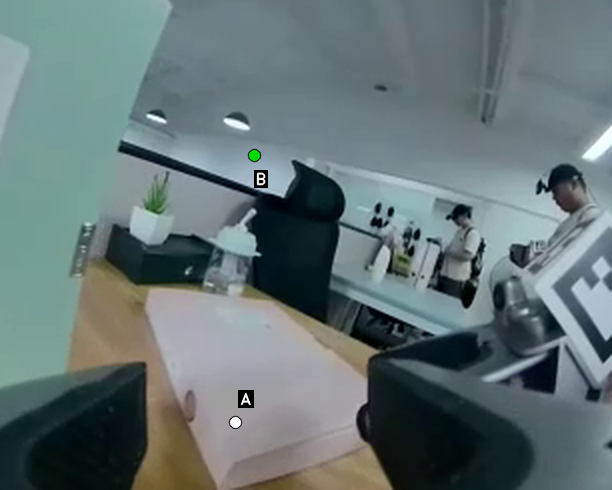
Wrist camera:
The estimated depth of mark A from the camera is 0.235 meters.
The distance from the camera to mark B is 6.171 meters.
